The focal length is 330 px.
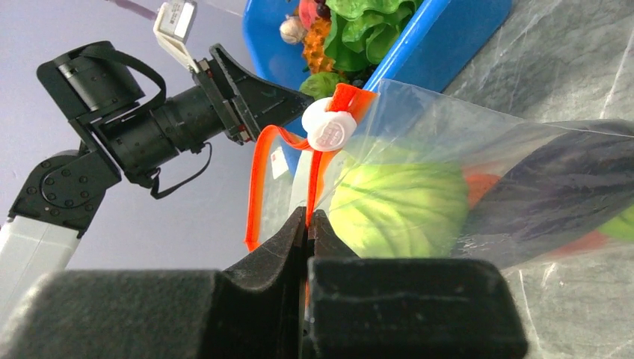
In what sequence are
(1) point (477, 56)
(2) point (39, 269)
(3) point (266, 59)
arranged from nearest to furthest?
1. (2) point (39, 269)
2. (1) point (477, 56)
3. (3) point (266, 59)

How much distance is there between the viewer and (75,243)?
29.9 centimetres

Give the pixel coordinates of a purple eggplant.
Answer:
[553,176]

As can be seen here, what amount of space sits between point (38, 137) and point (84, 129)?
42.1 cm

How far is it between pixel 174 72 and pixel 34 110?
0.268m

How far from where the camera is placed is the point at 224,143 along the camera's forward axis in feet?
2.557

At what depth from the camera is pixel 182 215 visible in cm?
70.2

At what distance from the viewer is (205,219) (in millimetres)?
728

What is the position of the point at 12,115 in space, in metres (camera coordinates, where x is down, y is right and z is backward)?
(-0.110, -0.546, -0.565)

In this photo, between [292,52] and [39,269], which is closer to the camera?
[39,269]

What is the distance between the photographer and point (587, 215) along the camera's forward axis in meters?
0.240

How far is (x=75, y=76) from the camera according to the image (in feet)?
0.884

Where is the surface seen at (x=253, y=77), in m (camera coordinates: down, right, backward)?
(-0.101, -0.070, -0.325)

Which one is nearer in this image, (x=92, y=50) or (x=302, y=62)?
(x=92, y=50)

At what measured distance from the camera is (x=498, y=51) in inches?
12.90

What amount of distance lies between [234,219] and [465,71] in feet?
1.932

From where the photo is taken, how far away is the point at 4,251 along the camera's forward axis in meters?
0.272

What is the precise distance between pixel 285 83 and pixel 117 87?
10.49 inches
